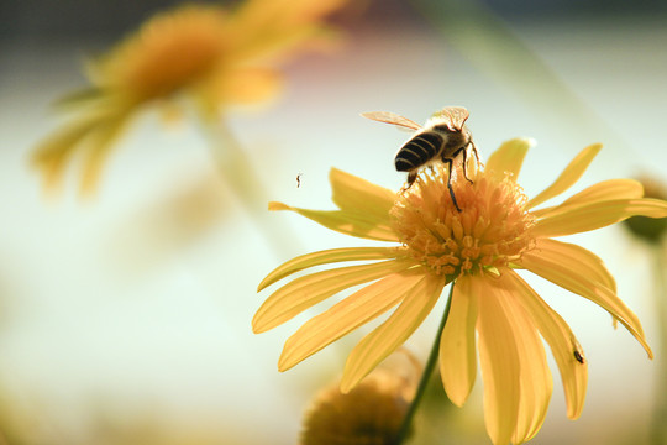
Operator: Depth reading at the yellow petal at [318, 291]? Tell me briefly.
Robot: Approximately 0.120 m.
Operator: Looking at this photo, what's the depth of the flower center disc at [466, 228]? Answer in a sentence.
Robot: It's about 0.126 m away.
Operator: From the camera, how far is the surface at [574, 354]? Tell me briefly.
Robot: Approximately 0.111 m.
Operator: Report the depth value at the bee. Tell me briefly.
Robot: Roughly 0.128 m.
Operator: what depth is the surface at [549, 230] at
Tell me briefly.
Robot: About 0.126 m.
